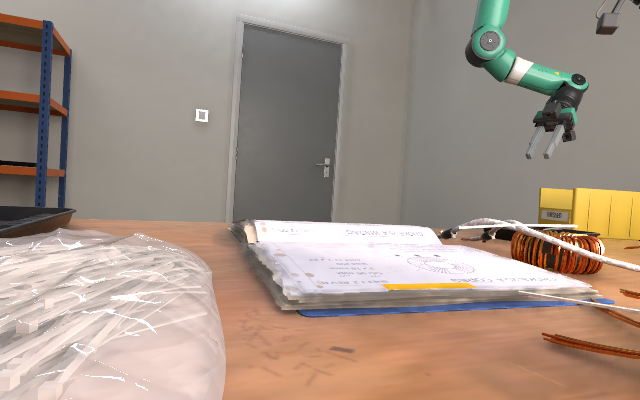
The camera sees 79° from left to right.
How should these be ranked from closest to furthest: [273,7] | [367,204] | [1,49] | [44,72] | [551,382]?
[551,382]
[44,72]
[1,49]
[273,7]
[367,204]

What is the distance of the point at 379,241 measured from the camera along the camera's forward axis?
523 millimetres

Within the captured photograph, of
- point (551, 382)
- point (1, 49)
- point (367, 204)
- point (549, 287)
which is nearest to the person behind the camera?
point (551, 382)

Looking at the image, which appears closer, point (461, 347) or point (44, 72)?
point (461, 347)

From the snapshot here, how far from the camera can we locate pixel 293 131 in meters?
3.020

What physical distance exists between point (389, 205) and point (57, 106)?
244.9 cm

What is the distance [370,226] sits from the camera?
1.812 ft

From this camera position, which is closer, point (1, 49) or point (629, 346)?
point (629, 346)

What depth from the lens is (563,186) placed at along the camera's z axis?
6.684 feet

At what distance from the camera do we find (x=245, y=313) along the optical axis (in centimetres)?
24.3

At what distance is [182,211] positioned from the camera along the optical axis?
108.11 inches

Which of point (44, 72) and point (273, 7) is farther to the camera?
point (273, 7)

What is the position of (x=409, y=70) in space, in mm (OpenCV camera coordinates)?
(772, -1117, 3377)

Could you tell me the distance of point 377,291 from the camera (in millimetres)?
279

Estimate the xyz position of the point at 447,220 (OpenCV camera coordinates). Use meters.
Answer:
(0.928, 0.149, 2.849)

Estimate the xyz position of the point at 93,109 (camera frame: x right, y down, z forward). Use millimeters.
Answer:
(-1454, -581, 2514)

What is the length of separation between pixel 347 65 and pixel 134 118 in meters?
1.642

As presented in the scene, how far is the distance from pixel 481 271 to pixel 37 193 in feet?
7.590

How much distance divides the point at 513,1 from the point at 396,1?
1146mm

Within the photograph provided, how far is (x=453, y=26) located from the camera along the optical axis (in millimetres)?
2893

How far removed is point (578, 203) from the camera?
0.993 meters

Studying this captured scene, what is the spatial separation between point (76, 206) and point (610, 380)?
2.876 metres

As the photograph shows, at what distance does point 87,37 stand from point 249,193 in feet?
4.701
